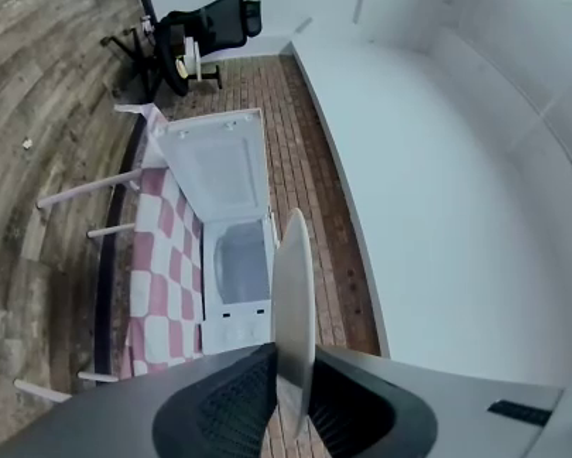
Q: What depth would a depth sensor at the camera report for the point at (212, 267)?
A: 65.1 cm.
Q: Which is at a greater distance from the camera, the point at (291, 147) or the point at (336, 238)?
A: The point at (291, 147).
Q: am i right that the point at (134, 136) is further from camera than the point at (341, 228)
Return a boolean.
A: True
